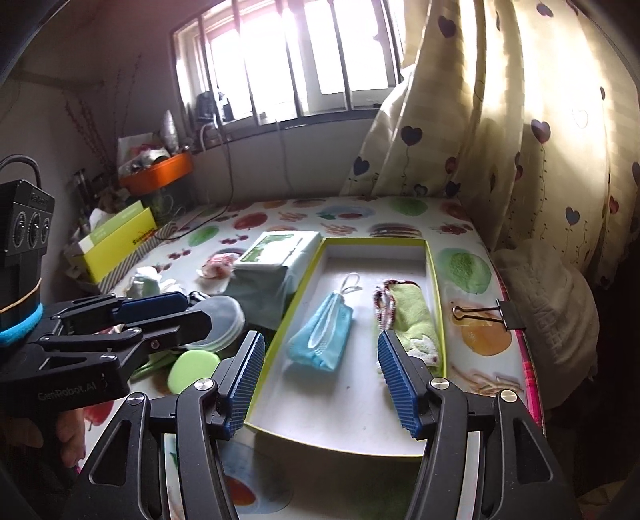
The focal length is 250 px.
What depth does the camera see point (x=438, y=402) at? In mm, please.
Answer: Point (x=438, y=402) sits about 66 mm away.
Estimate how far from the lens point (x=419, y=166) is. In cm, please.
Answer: Close to 48.6 cm.
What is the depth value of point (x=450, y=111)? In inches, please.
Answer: Somewhere near 14.6 in.
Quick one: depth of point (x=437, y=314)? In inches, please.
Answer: That's 8.8 in.
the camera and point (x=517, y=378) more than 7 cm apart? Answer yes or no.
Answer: Yes
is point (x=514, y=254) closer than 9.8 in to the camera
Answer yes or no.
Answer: No
